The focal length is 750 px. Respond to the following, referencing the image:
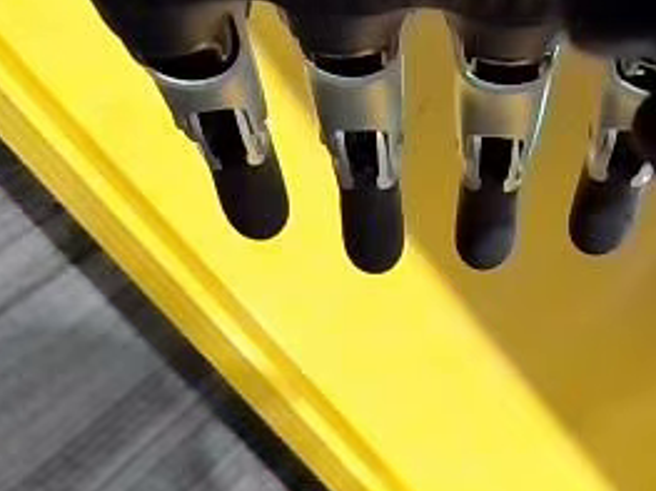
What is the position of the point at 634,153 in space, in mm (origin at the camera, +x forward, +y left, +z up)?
(133, -55, 17)

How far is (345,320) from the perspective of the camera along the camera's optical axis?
17.72 inches

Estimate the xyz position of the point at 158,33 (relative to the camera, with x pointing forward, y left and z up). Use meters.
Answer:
(0.113, 0.021, 0.027)

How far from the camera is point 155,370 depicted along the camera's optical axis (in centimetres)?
61.8

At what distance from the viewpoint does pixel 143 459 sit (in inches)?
23.23

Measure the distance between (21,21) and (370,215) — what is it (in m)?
0.33

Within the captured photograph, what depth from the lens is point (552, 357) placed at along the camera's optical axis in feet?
1.61

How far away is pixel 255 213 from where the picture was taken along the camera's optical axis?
0.17 metres

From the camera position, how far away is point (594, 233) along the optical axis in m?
0.16

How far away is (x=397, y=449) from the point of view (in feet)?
1.42

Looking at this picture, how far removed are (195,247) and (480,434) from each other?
196 mm

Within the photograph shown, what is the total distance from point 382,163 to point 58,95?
318 mm

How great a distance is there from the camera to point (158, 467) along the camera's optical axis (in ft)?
1.94

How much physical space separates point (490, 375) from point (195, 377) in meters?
0.26

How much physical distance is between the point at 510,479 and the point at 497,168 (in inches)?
13.09

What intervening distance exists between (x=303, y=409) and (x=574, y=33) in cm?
40.2

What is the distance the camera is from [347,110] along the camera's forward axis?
0.503 ft

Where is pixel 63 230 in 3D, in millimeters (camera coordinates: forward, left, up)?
(634, 188, 6)
